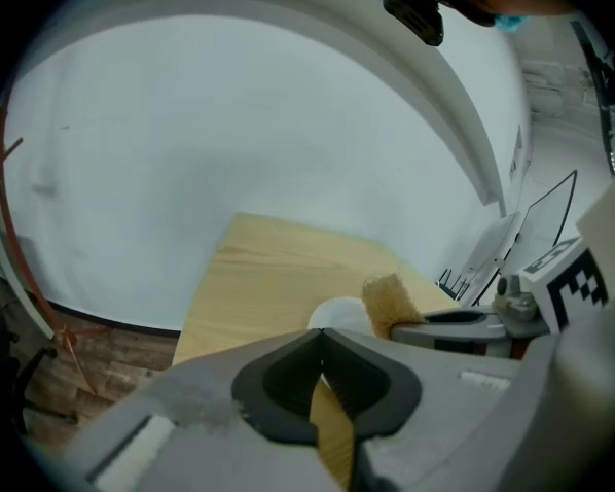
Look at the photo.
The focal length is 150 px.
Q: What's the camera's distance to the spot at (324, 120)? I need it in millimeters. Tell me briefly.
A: The camera sees the spot at (324, 120) at a depth of 363 mm.
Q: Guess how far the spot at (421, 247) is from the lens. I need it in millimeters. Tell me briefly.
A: In this image, the depth of the spot at (421, 247) is roughly 711 mm.
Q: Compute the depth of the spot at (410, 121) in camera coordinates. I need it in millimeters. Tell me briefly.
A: Relative to the camera, the spot at (410, 121) sits at a depth of 394 mm.
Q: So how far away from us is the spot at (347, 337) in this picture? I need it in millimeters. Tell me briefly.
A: The range from the camera to the spot at (347, 337) is 83 mm.
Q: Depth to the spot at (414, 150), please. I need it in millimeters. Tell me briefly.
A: The spot at (414, 150) is at a depth of 451 mm.
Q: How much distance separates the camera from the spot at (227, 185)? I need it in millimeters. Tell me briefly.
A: The spot at (227, 185) sits 393 mm from the camera.
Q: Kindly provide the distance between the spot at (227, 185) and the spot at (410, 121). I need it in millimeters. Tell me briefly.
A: As the crow flies, the spot at (227, 185) to the spot at (410, 121) is 639 mm.
